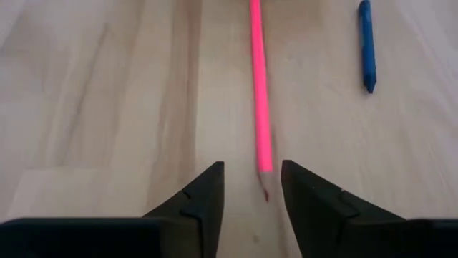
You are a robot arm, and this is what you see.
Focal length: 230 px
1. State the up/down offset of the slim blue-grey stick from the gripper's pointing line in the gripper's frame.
Up 49 mm
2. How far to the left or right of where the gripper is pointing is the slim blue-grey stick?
Right 87 mm
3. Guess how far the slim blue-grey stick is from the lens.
162 mm
